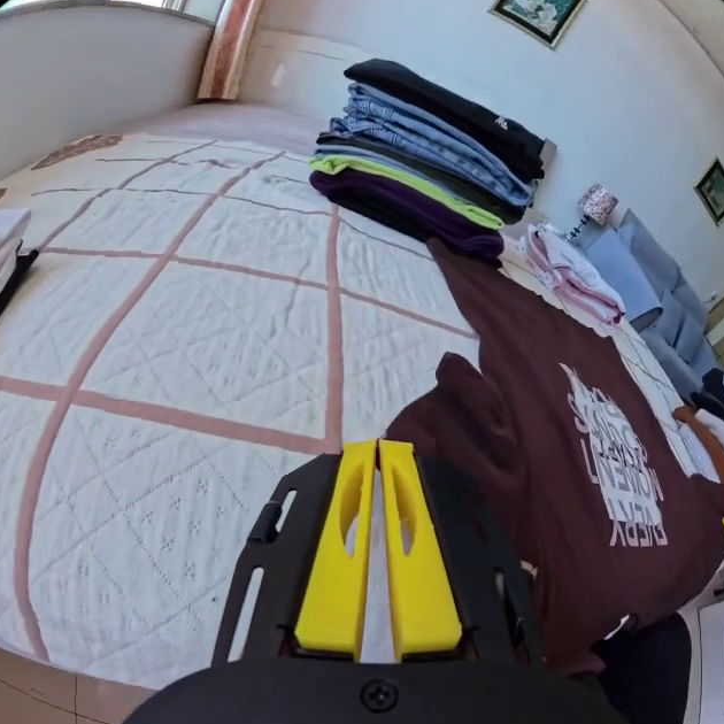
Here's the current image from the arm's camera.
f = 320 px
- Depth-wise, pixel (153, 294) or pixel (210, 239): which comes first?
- Pixel (153, 294) is closest.
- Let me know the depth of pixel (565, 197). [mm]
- That's 2286mm.
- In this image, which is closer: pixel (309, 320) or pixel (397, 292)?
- Pixel (309, 320) is nearer the lens.
